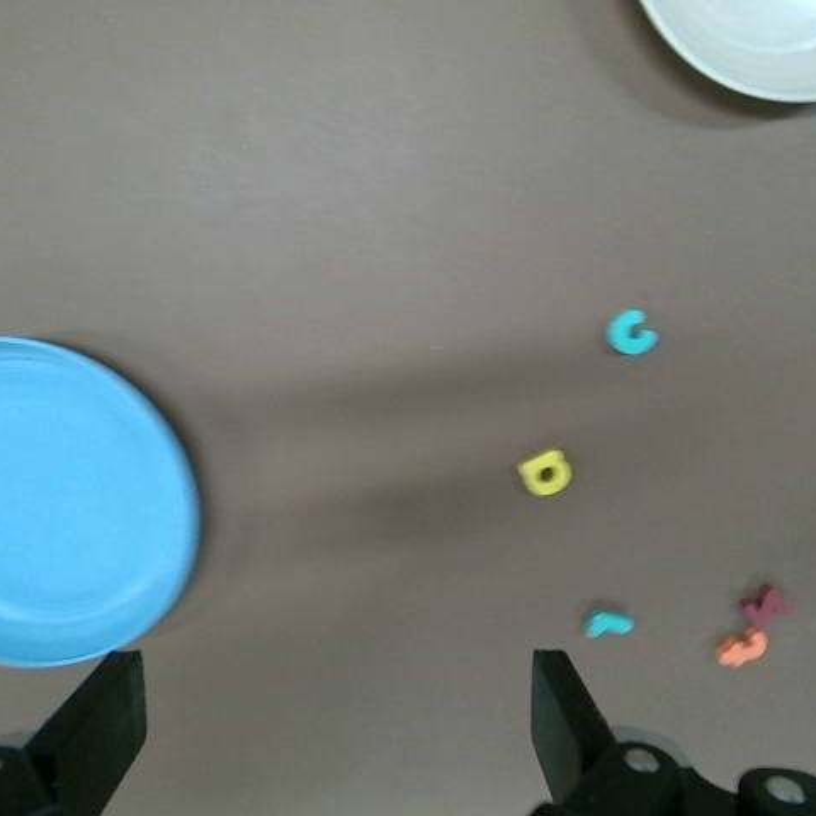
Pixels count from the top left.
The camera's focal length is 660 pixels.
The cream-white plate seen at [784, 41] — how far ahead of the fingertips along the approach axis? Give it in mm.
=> 201 millimetres.
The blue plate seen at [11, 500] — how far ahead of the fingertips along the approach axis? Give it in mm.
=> 222 millimetres.
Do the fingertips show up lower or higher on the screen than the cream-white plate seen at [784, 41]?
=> Lower.
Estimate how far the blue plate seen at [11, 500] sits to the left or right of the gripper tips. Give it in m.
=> 0.209 metres left.
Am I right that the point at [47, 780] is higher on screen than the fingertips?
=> No.
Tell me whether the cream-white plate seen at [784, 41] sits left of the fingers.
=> No.
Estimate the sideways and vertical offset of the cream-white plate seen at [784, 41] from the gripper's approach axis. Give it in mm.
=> 222 millimetres right, 242 millimetres up.
